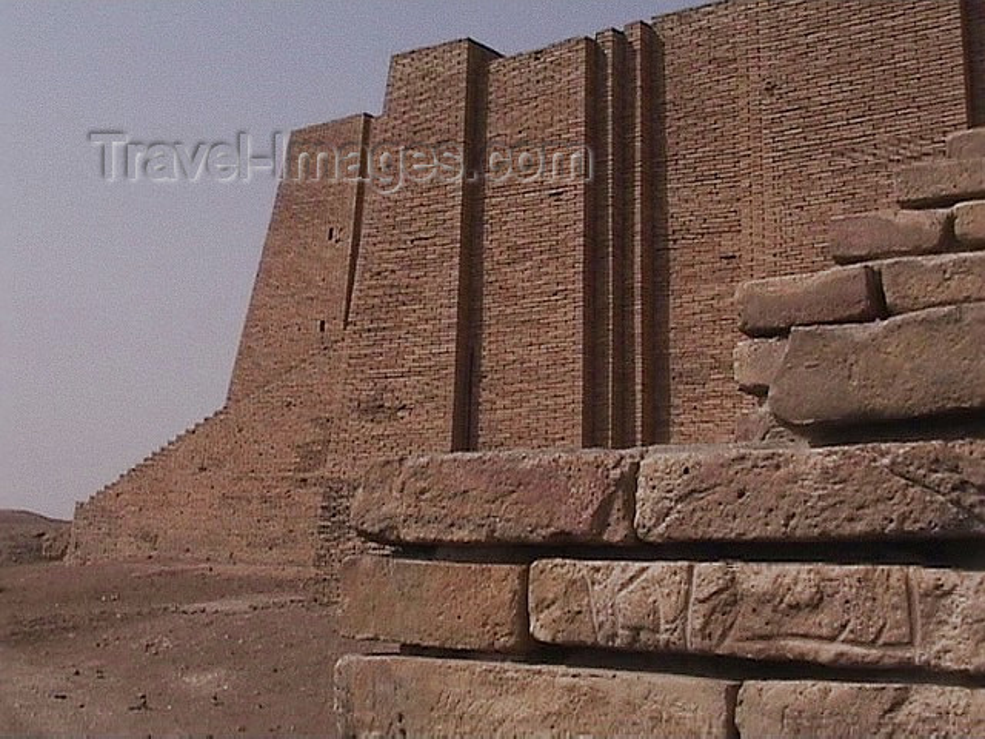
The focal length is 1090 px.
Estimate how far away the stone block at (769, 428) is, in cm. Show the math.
Edges: (733, 437), (806, 440)
True span ~ 26.4 cm
Span in the image = sqrt((806 - 733)**2 + (440 - 437)**2) = 73 px
Depth = focal length * true span / span in the image = 1090 * 26.4 / 73 = 394.2 cm
